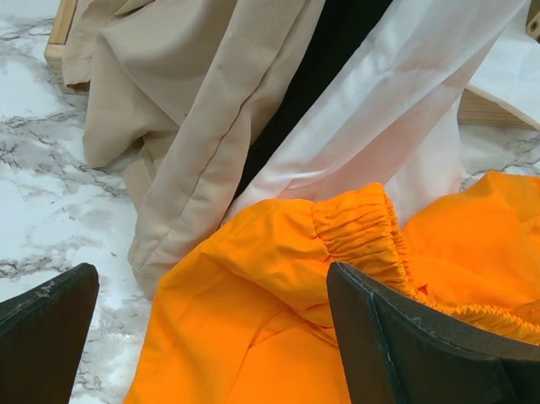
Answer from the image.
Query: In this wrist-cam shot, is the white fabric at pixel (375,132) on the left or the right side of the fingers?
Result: Right
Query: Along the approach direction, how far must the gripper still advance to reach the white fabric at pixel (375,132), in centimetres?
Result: 9.7 centimetres
